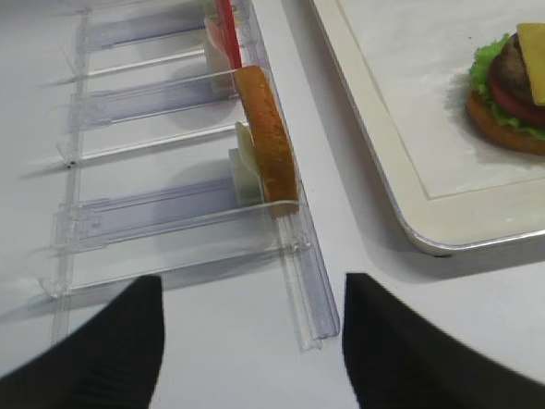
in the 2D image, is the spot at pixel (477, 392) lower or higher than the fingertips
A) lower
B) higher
A

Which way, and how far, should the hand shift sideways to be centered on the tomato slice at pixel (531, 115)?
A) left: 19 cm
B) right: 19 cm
B

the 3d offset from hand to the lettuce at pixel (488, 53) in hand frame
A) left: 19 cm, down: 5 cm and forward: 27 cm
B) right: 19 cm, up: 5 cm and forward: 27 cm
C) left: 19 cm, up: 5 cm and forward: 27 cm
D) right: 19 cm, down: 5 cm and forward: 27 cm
B

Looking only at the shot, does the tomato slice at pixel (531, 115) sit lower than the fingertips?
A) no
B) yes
A

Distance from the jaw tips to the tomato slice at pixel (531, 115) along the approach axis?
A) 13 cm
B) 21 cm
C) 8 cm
B

